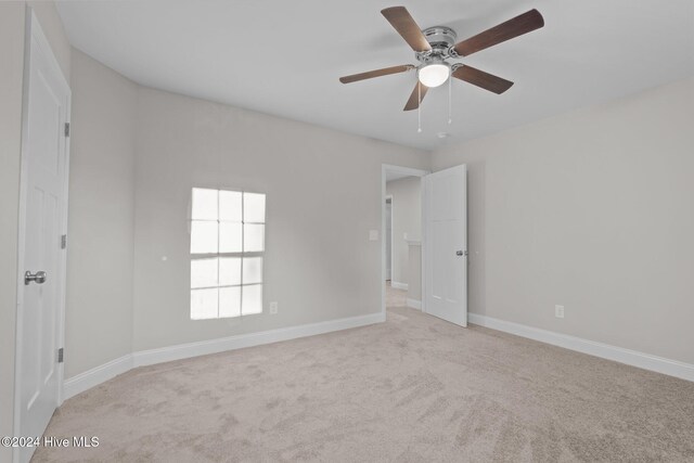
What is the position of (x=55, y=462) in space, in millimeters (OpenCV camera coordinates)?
(-1445, 1147, 1673)

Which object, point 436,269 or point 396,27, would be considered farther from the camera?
point 436,269

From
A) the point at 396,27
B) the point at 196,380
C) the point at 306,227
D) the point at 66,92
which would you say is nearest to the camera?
the point at 396,27

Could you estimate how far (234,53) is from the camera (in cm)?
243

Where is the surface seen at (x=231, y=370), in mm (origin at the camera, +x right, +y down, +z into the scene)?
(-966, 1161, 2818)

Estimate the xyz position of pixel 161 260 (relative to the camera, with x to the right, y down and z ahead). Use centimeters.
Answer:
(-166, 26, 301)

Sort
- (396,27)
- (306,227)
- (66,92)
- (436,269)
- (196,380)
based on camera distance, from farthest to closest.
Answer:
(436,269) > (306,227) > (196,380) > (66,92) > (396,27)

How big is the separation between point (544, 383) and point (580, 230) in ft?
5.37

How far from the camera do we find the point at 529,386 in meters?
2.54

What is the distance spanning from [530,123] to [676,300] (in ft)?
7.09

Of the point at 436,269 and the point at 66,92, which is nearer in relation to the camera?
the point at 66,92

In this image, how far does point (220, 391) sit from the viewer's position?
2424mm

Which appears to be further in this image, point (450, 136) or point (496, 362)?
point (450, 136)

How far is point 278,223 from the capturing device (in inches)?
144

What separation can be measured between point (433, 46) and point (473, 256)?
295cm

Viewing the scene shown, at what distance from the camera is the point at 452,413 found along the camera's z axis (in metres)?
2.14

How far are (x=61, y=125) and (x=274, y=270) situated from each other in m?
2.11

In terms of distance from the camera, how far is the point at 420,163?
493 centimetres

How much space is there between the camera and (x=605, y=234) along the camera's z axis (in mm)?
3201

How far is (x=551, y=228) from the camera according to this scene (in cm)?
362

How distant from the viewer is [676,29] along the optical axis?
2.11 m

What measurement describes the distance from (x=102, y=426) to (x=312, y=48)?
273cm

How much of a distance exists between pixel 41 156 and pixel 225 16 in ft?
4.23
